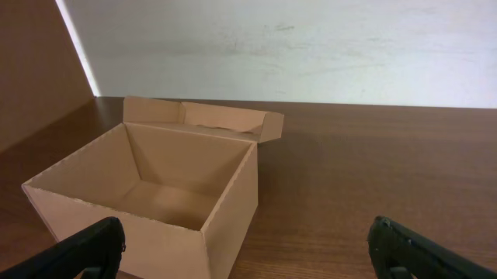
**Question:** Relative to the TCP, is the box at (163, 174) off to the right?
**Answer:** No.

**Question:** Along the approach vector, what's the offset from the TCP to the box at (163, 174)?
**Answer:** Around 23.4 centimeters to go.

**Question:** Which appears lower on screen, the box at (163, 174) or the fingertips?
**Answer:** In the image, the fingertips appear lower than the box at (163, 174).

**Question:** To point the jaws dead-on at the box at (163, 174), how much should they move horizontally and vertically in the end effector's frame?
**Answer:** Go 12.4 centimeters left and 13.3 centimeters down.

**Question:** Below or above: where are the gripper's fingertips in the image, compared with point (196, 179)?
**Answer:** The gripper's fingertips appear below point (196, 179) in the image.

